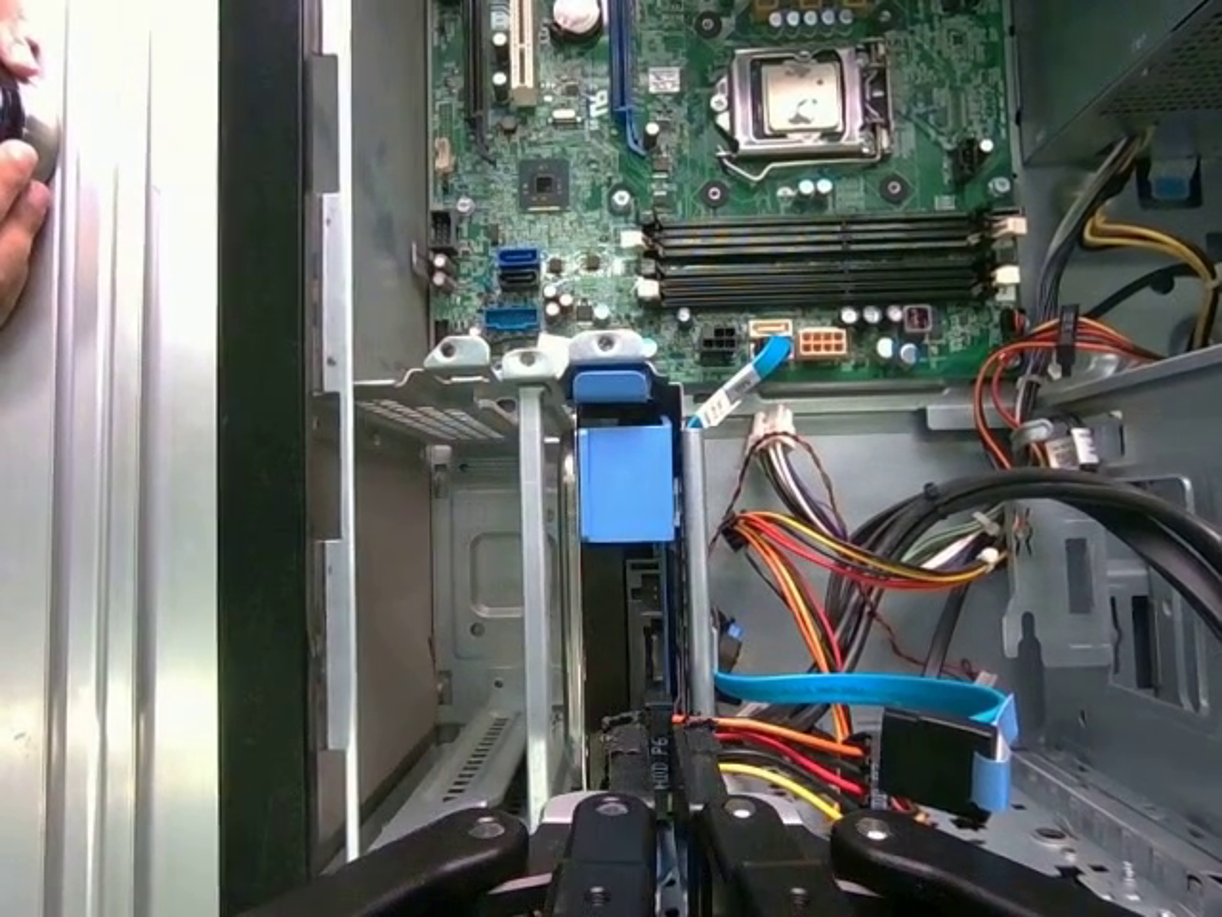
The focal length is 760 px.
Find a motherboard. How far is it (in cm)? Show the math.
Location: (711, 176)
Edge pixels: (434, 193), (1012, 193)
Apparent span = 1012 - 434 = 578 px
Actual span ≈ 24.7 cm
Depth = focal length × actual span / apparent span = 760 × 24.7 / 578 = 32.5 cm
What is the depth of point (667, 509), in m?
0.17
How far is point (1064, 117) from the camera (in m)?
0.30
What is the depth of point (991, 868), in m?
0.09
